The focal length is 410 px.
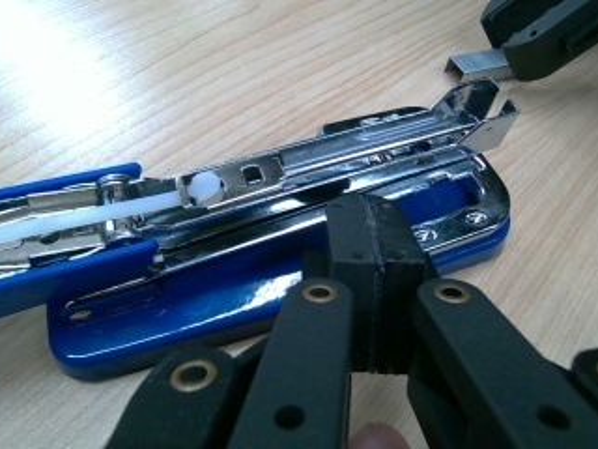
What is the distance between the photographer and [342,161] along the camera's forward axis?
10.8 centimetres

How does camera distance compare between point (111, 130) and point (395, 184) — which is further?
point (111, 130)

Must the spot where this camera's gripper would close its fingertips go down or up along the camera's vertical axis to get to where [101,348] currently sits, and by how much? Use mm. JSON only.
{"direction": "down", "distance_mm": 22}

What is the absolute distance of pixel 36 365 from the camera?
0.102 meters

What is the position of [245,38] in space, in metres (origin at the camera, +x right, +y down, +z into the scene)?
(-0.024, -0.085, 0.186)

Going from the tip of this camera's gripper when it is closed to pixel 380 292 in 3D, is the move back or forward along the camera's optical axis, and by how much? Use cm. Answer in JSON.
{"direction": "back", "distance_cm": 4.0}

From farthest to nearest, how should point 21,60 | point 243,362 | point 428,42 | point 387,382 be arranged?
point 428,42
point 21,60
point 387,382
point 243,362

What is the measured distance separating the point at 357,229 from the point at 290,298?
0.022 meters

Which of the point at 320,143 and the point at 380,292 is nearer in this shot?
the point at 380,292

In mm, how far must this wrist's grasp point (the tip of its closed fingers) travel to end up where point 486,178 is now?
48

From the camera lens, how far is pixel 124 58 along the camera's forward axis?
0.567 feet

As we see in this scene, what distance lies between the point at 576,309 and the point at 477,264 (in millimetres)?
31

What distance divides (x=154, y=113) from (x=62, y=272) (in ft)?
0.289

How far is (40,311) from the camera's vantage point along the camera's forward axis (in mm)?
110

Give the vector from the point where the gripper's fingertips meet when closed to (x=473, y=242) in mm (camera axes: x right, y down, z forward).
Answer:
(35, -1, 5)

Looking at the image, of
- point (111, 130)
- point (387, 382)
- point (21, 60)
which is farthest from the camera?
point (21, 60)

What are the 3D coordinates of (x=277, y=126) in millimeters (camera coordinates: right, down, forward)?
(-8, -37, 154)

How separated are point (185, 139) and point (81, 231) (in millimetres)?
68

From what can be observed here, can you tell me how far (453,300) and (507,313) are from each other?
0.061 meters

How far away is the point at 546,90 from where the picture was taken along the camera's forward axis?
0.576ft

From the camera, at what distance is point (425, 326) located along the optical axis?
0.065m

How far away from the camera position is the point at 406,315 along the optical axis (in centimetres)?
7.4

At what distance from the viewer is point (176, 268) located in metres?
0.099

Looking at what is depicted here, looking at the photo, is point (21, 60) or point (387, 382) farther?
point (21, 60)

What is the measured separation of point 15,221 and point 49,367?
3.9 centimetres

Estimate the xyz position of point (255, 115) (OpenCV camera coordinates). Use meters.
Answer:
(-0.017, -0.042, 0.157)

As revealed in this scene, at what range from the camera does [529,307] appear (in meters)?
0.116
